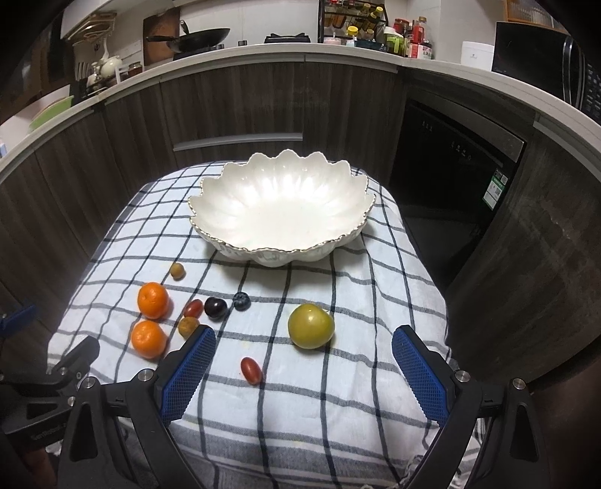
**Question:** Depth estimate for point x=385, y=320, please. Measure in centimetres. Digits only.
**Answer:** 24.8

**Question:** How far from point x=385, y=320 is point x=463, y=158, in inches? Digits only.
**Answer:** 19.4

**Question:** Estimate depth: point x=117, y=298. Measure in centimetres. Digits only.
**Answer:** 26.7

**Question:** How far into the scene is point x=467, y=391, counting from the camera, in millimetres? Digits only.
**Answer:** 55

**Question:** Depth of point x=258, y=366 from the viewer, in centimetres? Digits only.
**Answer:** 21.4

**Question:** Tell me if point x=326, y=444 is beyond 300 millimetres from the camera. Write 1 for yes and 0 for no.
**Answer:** 0

